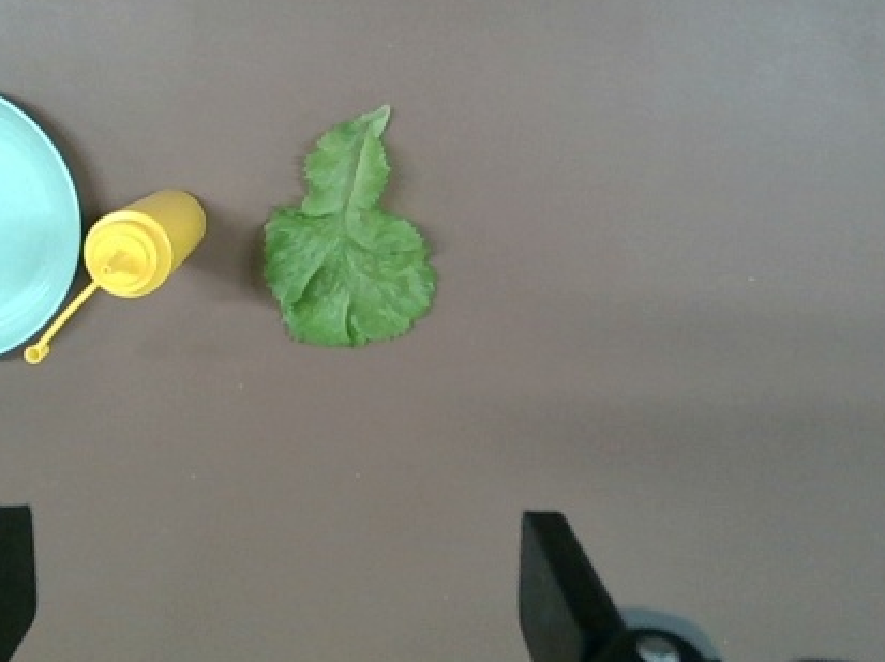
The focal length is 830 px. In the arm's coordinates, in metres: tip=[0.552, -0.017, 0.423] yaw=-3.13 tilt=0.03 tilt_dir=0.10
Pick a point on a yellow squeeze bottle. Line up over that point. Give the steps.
Yellow squeeze bottle: pixel (142, 241)
Where the gripper would land: (334, 244)
Error right in the picture: about -0.098 m
Error up in the picture: about 0.022 m
Picture right, in the arm's axes = (cos(yaw), sin(yaw)) = (cos(-3.13), sin(-3.13)) = (-1.000, -0.012)
Picture up, in the arm's axes = (-sin(yaw), cos(yaw)) = (0.012, -1.000)
Move = error right * picture right + error up * picture up = -0.098 * (-1.000, -0.012) + 0.022 * (0.012, -1.000) = (0.098, -0.021) m
New position = tip + move = (0.552, -0.017) + (0.098, -0.021) = (0.650, -0.038) m
Distance to move = sqrt(0.098^2 + (-0.021)^2) = 0.100 m
Lined up already (within 0.02 m)? 0.100 >= 0.02, so no
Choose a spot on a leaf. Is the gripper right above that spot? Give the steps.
Leaf: pixel (350, 277)
Where the gripper would land: (334, 244)
Error right in the picture: about 0.010 m
Error up in the picture: about -0.024 m
Picture right, in the arm's axes = (cos(yaw), sin(yaw)) = (cos(-3.13), sin(-3.13)) = (-1.000, -0.012)
Picture up, in the arm's axes = (-sin(yaw), cos(yaw)) = (0.012, -1.000)
Move = error right * picture right + error up * picture up = 0.010 * (-1.000, -0.012) + (-0.024) * (0.012, -1.000) = (-0.010, 0.024) m
New position = tip + move = (0.552, -0.017) + (-0.010, 0.024) = (0.542, 0.007) m
Distance to move = sqrt((-0.010)^2 + 0.024^2) = 0.026 m
Lined up (within 0.02 m)? 0.026 >= 0.02, so no
